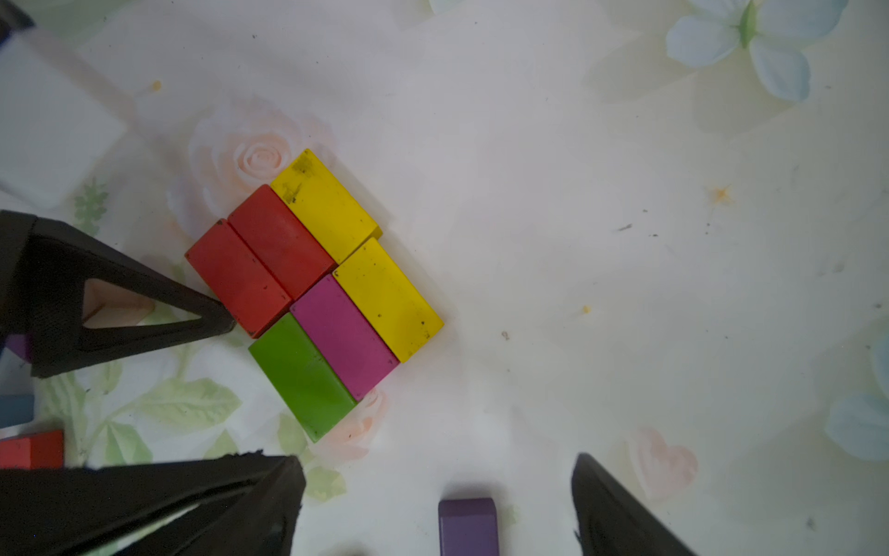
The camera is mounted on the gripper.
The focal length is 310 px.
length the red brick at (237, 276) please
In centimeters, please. 6.2
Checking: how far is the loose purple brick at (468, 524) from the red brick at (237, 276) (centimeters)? 17.3
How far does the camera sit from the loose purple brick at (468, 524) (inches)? 6.2
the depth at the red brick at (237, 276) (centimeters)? 17.3
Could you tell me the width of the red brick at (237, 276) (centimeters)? 2.9
